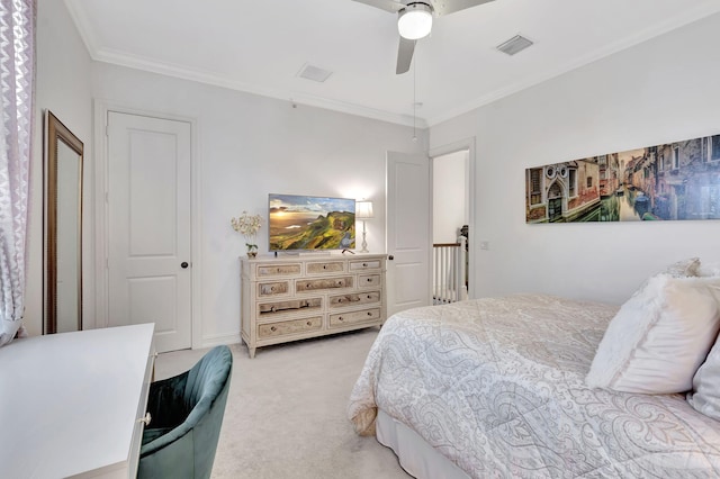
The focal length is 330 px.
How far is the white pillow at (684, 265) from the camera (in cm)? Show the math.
Edge pixels: (664, 271), (700, 268)
True size ≈ 19.6 cm
Apparent size = √((700 − 664)² + (271 − 268)²) = 36 px
Distance = focal length × true size / apparent size = 330 × 19.6 / 36 = 179.7 cm
